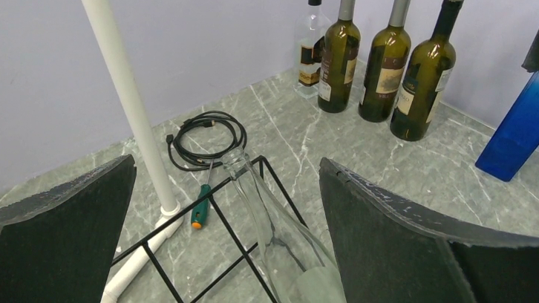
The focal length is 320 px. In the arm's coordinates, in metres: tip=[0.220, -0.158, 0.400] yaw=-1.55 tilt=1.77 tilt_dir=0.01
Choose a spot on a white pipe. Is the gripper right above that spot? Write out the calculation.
White pipe: at (117, 73)
Spot straight below the gripper: below the picture
Gap right in the picture: about -0.139 m
Gap up in the picture: about 0.216 m
Picture right, in the arm's axes = (cos(yaw), sin(yaw)) = (cos(-1.55), sin(-1.55)) = (0.021, -1.000)
Picture up, in the arm's axes = (-sin(yaw), cos(yaw)) = (1.000, 0.021)
Move = gap right * picture right + gap up * picture up = -0.139 * (0.021, -1.000) + 0.216 * (1.000, 0.021) = (0.213, 0.144) m
Goal = tip + move = (0.220, -0.158) + (0.213, 0.144) = (0.433, -0.014) m
Length of the move = sqrt(0.213^2 + 0.144^2) = 0.257 m
Lined up (within 0.02 m)? 0.257 >= 0.02, so no
